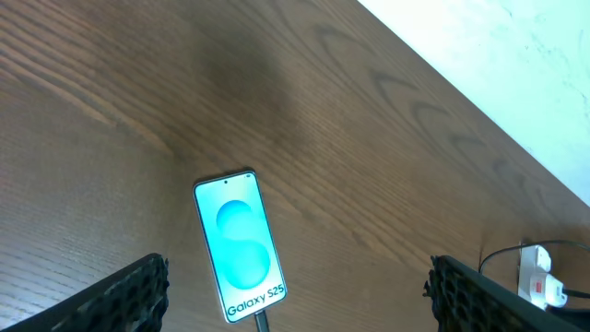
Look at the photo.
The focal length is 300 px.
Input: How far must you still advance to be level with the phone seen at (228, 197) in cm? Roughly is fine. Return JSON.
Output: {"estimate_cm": 20}
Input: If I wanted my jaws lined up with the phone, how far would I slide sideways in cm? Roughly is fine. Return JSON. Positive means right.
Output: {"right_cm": -7}
